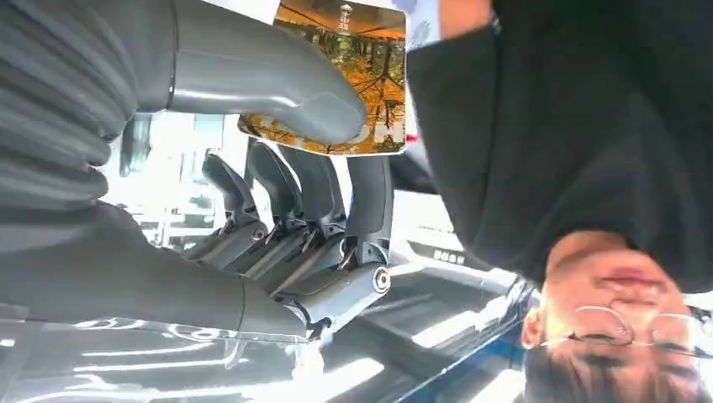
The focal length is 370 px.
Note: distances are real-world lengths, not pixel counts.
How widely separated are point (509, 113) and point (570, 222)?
0.16 m

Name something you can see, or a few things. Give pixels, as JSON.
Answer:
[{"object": "card", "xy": [356, 76]}]

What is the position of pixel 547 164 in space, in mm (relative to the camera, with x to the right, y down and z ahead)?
(245, -51, 466)

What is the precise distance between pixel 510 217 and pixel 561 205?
0.06m

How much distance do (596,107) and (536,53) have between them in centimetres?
10.4

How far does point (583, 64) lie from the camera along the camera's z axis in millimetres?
459

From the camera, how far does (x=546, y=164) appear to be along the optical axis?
46.6 centimetres

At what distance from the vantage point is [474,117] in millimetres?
490

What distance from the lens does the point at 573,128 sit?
1.507 feet

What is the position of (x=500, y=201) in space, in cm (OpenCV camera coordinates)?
(19.0, -0.4, 48.1)

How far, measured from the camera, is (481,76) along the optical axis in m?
0.49

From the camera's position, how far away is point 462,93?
1.621 ft

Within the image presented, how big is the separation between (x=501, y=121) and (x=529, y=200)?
0.360 feet

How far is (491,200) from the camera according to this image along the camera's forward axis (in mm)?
484

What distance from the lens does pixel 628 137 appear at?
1.459ft
